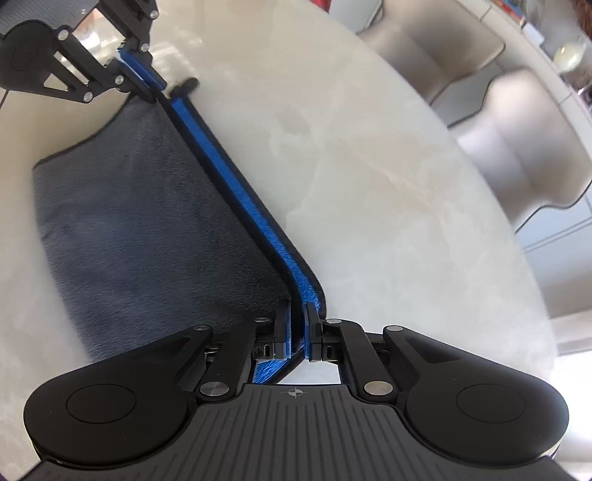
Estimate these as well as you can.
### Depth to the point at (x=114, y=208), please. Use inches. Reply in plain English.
8.0 inches, roughly.

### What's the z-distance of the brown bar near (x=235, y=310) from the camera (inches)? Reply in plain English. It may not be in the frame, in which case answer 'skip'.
skip

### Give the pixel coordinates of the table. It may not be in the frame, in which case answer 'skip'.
(x=370, y=167)

